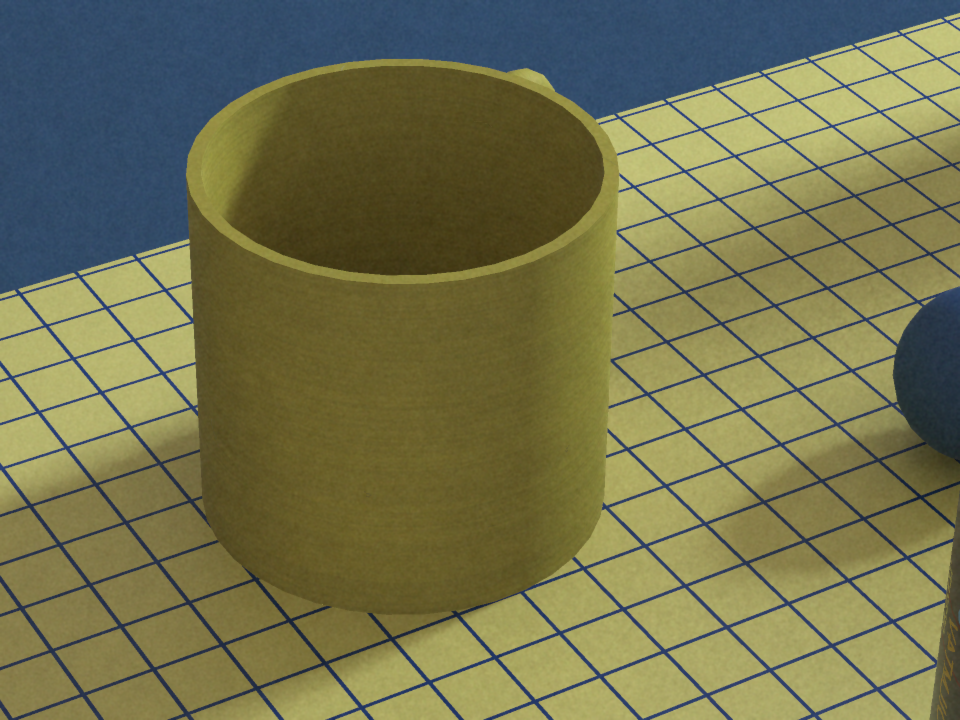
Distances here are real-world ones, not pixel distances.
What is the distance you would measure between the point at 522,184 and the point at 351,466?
0.280 ft

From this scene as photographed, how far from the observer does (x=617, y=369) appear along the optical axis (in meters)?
0.694

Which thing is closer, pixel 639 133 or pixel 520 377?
pixel 520 377

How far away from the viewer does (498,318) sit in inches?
22.98

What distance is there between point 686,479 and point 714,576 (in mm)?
34

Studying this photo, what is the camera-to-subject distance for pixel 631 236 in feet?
2.432

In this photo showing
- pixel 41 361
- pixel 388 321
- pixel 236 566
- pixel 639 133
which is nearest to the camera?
pixel 388 321

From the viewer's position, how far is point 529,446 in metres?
0.607

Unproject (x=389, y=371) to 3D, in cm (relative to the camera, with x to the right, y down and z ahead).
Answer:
(-1.8, 0.2, 58.5)

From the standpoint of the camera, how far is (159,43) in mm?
1124

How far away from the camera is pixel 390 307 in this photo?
0.577 m

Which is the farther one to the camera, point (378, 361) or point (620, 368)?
point (620, 368)

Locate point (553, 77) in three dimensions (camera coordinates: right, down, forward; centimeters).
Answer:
(3.0, -11.6, 123.4)

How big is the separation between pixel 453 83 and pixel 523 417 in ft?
0.276

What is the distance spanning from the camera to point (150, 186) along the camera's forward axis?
3.791ft

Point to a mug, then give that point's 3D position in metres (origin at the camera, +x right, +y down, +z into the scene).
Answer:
(403, 378), at (-0.015, 0.004, 0.587)

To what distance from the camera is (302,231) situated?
65.9 cm

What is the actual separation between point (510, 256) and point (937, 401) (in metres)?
0.099
